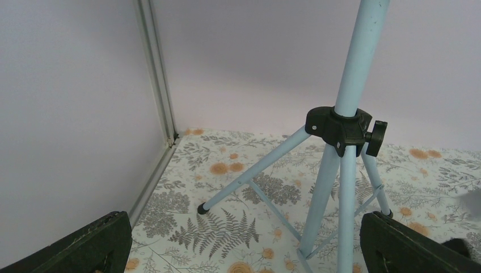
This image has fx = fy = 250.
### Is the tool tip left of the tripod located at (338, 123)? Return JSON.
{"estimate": true}

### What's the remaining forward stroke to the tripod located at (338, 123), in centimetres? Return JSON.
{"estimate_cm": 13.3}

